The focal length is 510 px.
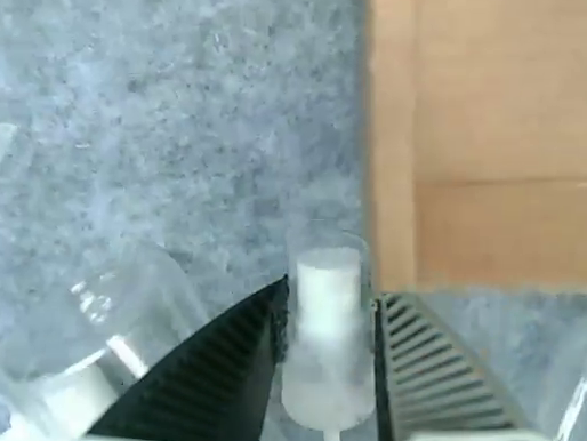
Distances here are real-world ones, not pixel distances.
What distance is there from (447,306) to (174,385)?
7.0cm

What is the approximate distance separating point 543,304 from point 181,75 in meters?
0.10

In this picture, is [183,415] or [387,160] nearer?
[387,160]

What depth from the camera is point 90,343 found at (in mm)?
143

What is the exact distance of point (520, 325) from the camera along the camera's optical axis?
0.427 feet

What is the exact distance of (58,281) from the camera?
0.13 m

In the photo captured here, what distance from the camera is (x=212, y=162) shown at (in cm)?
11.5

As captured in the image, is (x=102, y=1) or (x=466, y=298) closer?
(x=102, y=1)

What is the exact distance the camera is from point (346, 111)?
0.11m

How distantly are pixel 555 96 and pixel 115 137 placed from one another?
9.2cm

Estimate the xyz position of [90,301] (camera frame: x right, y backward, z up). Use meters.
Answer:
(-0.053, -0.136, -0.021)

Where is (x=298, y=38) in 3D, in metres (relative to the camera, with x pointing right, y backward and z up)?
(0.001, -0.102, 0.036)

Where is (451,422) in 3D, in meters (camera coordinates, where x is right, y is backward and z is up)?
(0.025, -0.082, -0.032)

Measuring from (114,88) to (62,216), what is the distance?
0.117 ft

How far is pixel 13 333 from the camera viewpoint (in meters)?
0.14

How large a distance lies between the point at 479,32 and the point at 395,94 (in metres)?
0.04

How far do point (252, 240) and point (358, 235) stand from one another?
0.083 ft

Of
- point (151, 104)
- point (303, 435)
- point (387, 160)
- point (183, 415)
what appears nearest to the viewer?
point (387, 160)

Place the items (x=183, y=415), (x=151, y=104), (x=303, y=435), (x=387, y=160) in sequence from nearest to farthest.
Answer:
(x=387, y=160)
(x=183, y=415)
(x=151, y=104)
(x=303, y=435)

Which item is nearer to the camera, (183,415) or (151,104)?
(183,415)

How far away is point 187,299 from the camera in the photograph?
134mm

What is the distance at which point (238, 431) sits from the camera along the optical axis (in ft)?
0.31

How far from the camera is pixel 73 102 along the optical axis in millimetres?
111
